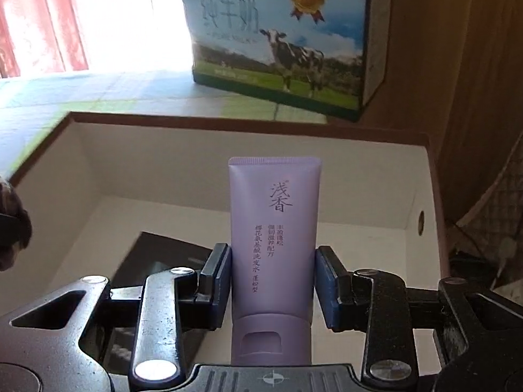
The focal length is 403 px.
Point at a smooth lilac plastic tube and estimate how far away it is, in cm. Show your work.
Location: (272, 216)
Edges: (232, 261), (313, 261)
Size in pixels = 313 - 232 = 81 px
Real size ~ 2.5 cm
Distance = focal length * real size / size in pixels = 403 * 2.5 / 81 = 12.4 cm
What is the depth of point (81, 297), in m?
0.081
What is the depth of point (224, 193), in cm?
38.6
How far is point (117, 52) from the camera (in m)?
1.636
